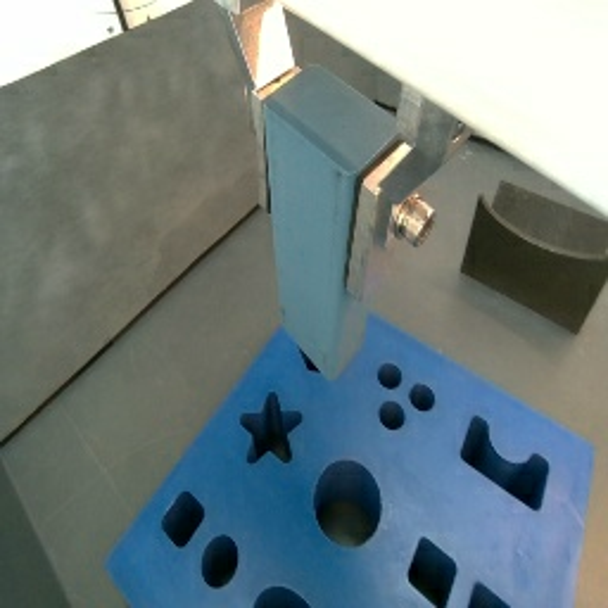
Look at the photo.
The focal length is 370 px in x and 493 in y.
the spot at pixel (162, 174) depth value:
430 millimetres
the spot at pixel (578, 264) depth value:
333 millimetres
the spot at pixel (198, 153) depth value:
457 millimetres
the spot at pixel (72, 568) depth value:
272 millimetres
the spot at pixel (374, 350) depth value:
300 millimetres
the spot at pixel (440, 509) depth value:
231 millimetres
depth at the spot at pixel (400, 193):
111 millimetres
3D dist the spot at pixel (72, 568) to the spot at pixel (578, 264):
459 millimetres
